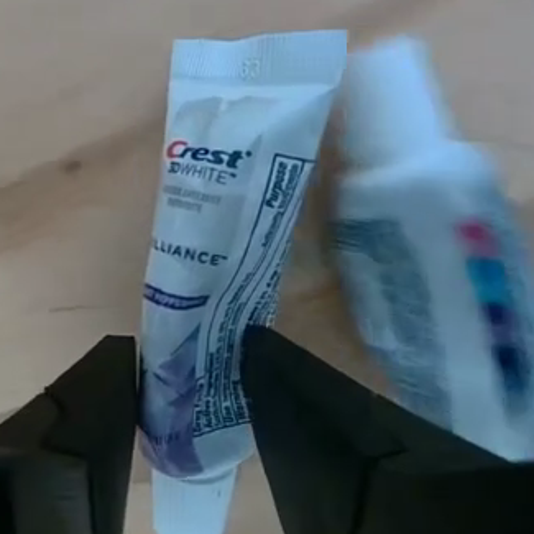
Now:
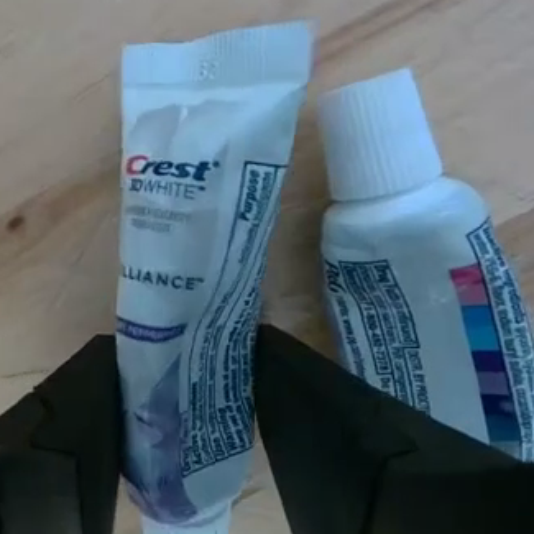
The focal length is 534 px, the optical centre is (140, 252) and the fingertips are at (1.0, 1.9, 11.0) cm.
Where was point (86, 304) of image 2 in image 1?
[128, 244]
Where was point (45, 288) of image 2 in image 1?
[94, 228]
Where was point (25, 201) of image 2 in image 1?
[82, 147]
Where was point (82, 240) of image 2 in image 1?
[132, 185]
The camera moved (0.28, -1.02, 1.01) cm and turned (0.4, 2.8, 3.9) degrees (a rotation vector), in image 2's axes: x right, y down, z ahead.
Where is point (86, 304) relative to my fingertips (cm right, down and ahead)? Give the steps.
Same point in image 1: (128, 244)
Lens distortion: small
With the camera's turn undone = (128, 244) rotated by (-0.4, -2.8, -3.9) degrees = (101, 249)
Parallax in y = 249 - 304 = -55 px
Pixels from centre = 249 - 252 = -3 px
Depth = (focal length * move down - pixels from centre * move ahead) / parallax = (534 * (-1.02) - (-3) * 1.01) / (-55) = (-544.68 - (-3.03)) / (-55) = -541.65 / (-55) = 9.8 cm
Right of the camera = (x - centre x) * depth / focal length = (86 - 140) * 9.8 / 534 = -1.0 cm
Down from the camera = (y - centre y) * depth / focal length = (304 - 252) * 9.8 / 534 = 1.0 cm
Offset = (right, down, depth) - fingertips = (-1.0, 1.0, 9.8) - (1.0, 1.9, 11.0) = (-2.0, -0.9, -1.2) cm
If I closed now, would that point be between the fingertips? maybe
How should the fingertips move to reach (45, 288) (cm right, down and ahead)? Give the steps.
Same point in image 1: (94, 228)
Lens distortion: small
With the camera's turn undone = (94, 228) rotated by (-0.4, -2.8, -3.9) degrees = (66, 236)
Parallax in y = 236 - 288 = -52 px
Pixels from centre = 236 - 252 = -16 px
Depth = (focal length * move down - pixels from centre * move ahead) / parallax = (534 * (-1.02) - (-16) * 1.01) / (-52) = (-544.68 - (-16.16)) / (-52) = -528.52 / (-52) = 10.2 cm
Right of the camera = (x - centre x) * depth / focal length = (45 - 140) * 10.2 / 534 = -1.8 cm
Down from the camera = (y - centre y) * depth / focal length = (288 - 252) * 10.2 / 534 = 0.7 cm
Offset = (right, down, depth) - fingertips = (-1.8, 0.7, 10.2) - (1.0, 1.9, 11.0) = (-2.8, -1.2, -0.8) cm
If I closed now, would that point be between the fingertips? maybe
